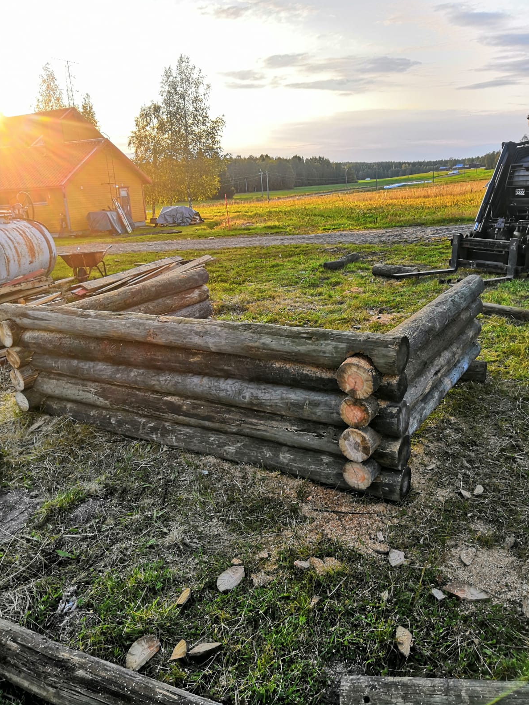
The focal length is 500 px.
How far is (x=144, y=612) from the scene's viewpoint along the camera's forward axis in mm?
2769

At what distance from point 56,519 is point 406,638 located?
8.32ft

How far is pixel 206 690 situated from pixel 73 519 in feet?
5.83

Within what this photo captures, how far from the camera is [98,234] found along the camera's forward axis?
28.7 metres

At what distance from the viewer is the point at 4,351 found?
7.13 m

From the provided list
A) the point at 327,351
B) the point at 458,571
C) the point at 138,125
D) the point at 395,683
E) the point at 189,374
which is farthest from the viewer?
the point at 138,125

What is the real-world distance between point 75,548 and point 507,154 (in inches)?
476

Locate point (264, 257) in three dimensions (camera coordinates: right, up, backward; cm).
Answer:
(1, 277, -1469)

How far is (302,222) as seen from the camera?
24.7m

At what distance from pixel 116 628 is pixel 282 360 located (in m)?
2.06

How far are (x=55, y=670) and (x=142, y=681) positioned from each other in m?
0.43

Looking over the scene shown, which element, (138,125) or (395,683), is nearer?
(395,683)

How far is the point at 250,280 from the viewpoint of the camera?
11.6 meters

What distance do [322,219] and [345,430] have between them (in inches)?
896

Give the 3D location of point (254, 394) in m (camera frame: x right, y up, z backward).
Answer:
(-0.08, -0.33, -3.94)

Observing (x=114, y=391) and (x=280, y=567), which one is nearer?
(x=280, y=567)

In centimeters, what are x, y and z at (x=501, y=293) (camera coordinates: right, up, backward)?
(422, 105, -892)

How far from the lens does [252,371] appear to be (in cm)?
397

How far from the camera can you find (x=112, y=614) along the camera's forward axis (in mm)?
2803

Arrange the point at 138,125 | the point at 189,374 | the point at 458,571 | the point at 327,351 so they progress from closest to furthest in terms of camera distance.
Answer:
1. the point at 458,571
2. the point at 327,351
3. the point at 189,374
4. the point at 138,125

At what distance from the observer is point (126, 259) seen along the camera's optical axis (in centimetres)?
1705

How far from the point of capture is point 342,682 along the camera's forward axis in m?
2.12

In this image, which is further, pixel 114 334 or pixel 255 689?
pixel 114 334
